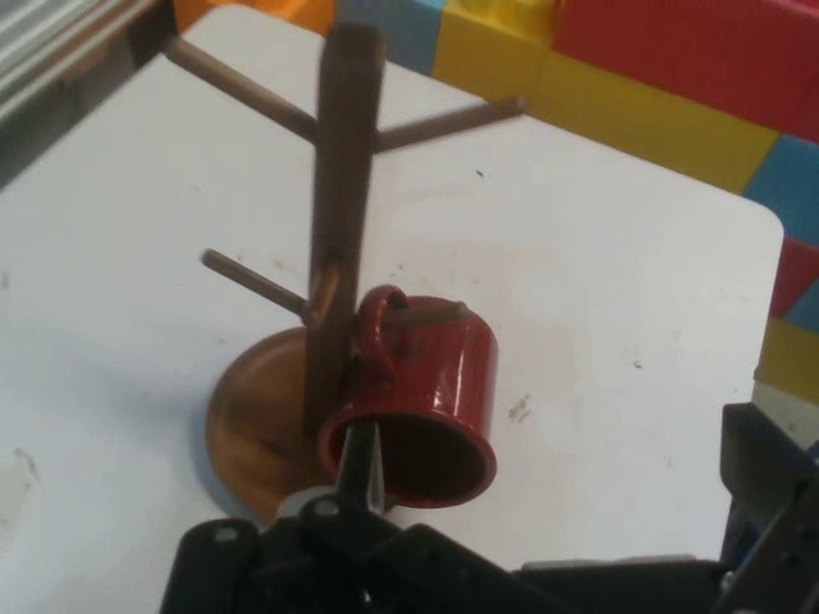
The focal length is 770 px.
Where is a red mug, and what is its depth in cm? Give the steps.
Location: (422, 377)
Edge pixels: (349, 379), (489, 422)
Size in the image = √((489 − 349)² + (422 − 379)²) = 146 px
True size ≈ 8.1 cm
Depth = focal length × true size ÷ size in the image = 770 × 8.1 ÷ 146 = 42.7 cm
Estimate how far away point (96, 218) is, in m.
0.613
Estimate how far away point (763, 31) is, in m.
0.846
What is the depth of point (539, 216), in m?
0.671
